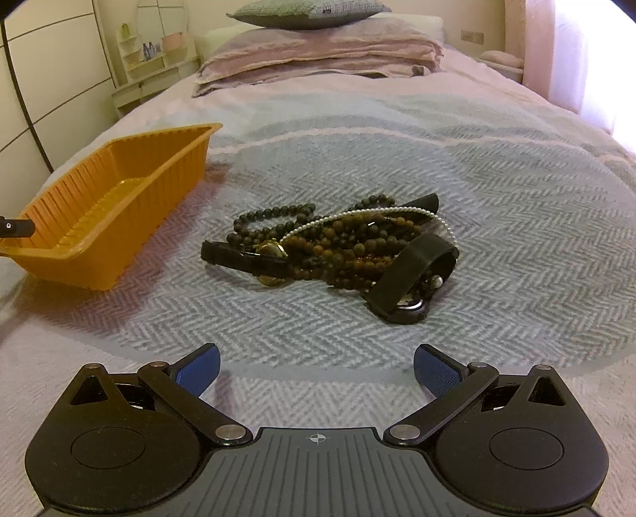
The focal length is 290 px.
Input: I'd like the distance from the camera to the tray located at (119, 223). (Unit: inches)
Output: 7.6 in
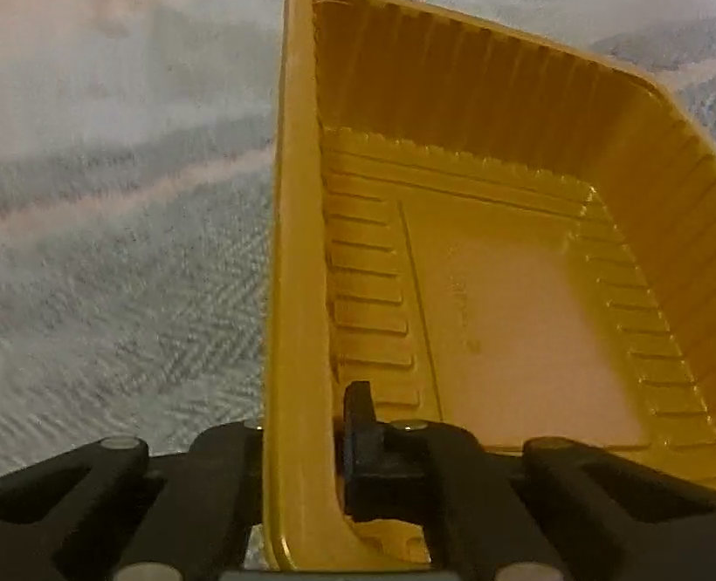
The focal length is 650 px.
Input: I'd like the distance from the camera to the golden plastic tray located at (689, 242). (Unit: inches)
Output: 9.8 in
